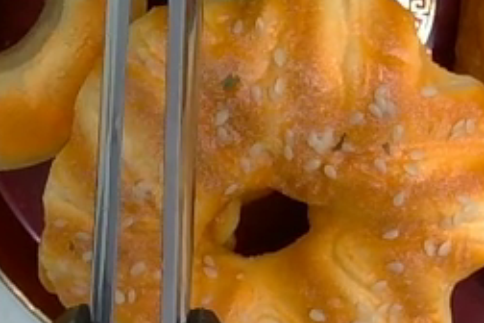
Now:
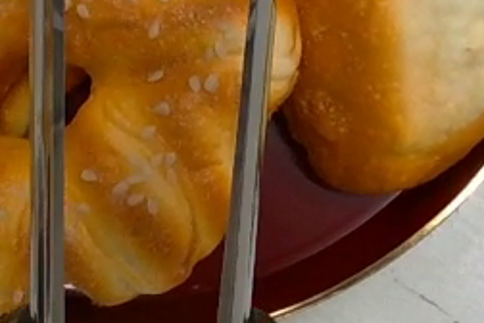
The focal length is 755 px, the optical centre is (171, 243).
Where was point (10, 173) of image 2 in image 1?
[238, 300]
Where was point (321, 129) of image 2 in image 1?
out of view
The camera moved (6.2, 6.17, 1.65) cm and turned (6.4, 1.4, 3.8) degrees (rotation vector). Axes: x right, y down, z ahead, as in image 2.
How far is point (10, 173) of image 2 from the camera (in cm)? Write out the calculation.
Match in image 1: (238, 300)
Lens distortion: small
Corrected for the turn = (238, 300) rotated by (-6.4, -1.4, -3.8) degrees = (227, 382)
Shift in x = 227 - 10 = 217 px
Pixels from centre = 227 - 171 = 56 px
Depth = (focal length · move right - pixels from centre · move ahead) / shift = (755 · 6.2 - 56 · 1.65) / 217 = (4681 - 92.4) / 217 = 4588.6 / 217 = 21.1 cm
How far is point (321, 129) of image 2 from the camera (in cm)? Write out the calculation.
Match in image 1: out of view, so can't triangulate
Depth by eye ≈ 22.7 cm
